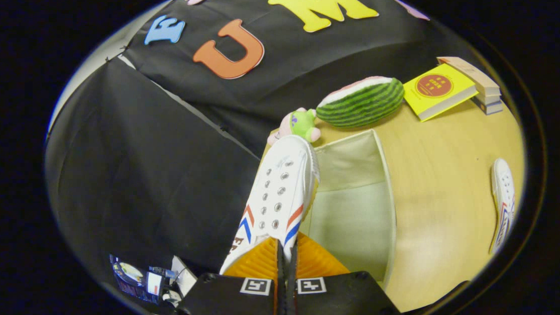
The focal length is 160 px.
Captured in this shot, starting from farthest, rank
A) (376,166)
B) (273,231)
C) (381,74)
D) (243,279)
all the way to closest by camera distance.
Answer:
(381,74) > (376,166) > (273,231) > (243,279)

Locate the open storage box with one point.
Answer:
(387,187)

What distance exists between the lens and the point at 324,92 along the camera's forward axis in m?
0.651

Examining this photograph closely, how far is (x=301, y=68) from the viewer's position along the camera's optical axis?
0.580 m

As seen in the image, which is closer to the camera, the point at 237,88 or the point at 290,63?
the point at 290,63

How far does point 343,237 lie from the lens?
0.272 metres

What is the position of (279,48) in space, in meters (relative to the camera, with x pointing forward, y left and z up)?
(0.519, 0.008, 0.523)

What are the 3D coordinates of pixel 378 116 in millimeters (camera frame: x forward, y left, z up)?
(387, -280, 142)

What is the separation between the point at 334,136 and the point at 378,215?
34.6cm

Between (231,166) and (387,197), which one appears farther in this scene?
(231,166)

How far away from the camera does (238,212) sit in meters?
0.970

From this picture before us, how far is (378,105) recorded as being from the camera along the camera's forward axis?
36.2 cm

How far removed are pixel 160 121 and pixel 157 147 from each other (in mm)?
171

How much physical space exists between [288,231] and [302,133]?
438 millimetres

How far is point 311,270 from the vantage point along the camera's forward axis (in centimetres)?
7.4

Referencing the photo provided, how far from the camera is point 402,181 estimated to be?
27.6cm

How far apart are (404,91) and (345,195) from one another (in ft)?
1.371

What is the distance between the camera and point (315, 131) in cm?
51.1
